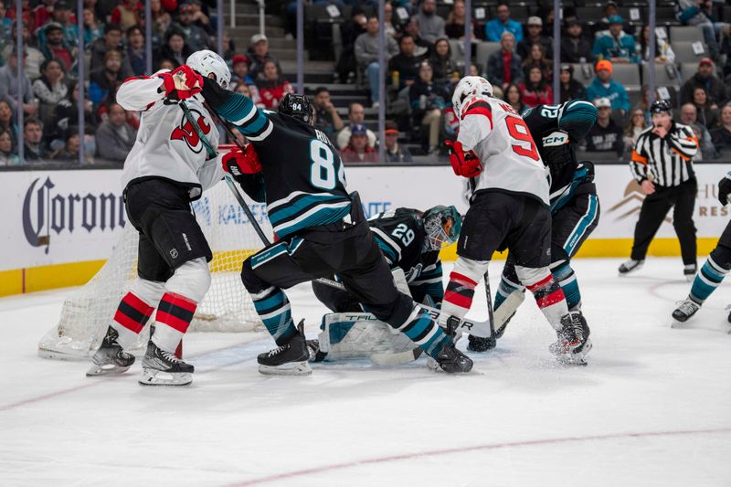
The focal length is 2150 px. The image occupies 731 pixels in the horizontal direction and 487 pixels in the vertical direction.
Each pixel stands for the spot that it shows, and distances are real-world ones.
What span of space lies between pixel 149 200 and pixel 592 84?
10.3m

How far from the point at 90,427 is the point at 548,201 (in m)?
2.52

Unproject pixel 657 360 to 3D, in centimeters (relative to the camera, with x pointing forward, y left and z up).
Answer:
(872, -118, -47)

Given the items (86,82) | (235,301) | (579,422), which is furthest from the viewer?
(86,82)

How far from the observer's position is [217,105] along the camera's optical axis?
711 cm

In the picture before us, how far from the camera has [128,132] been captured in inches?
576

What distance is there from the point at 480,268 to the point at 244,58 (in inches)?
323

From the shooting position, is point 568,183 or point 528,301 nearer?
point 568,183

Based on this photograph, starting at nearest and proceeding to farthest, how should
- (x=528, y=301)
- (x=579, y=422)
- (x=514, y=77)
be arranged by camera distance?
(x=579, y=422) < (x=528, y=301) < (x=514, y=77)

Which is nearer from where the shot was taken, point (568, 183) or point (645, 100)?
point (568, 183)

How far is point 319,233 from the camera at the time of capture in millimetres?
7453

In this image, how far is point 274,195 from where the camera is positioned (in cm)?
751

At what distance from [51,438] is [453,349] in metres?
2.21

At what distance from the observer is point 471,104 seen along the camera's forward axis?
820 centimetres

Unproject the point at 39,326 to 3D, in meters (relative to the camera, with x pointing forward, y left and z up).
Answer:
(10.54, 1.59, -0.41)

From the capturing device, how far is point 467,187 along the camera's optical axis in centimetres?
929

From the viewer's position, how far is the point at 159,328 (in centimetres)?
751

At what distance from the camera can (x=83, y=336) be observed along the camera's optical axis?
8.85 meters

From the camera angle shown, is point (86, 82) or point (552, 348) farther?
point (86, 82)

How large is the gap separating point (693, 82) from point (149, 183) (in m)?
10.7

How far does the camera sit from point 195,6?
1596cm

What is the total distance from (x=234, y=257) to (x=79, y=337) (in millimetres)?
2185

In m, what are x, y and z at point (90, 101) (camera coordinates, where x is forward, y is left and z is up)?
(14.32, 1.83, 0.94)
